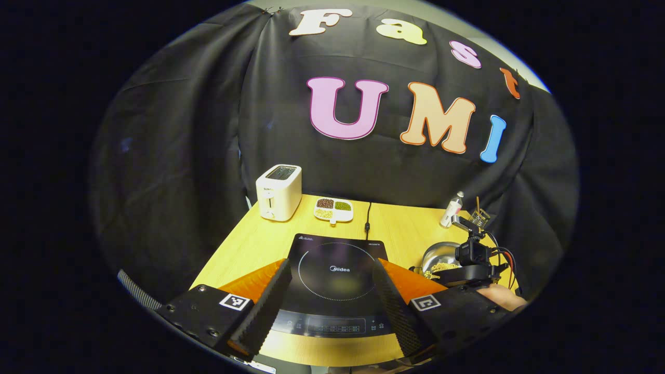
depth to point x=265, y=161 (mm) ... 711
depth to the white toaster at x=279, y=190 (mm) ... 506
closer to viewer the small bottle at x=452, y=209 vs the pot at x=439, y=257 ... pot
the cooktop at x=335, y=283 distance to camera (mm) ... 315
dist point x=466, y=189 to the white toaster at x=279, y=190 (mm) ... 887
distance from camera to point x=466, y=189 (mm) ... 663
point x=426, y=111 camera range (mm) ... 494
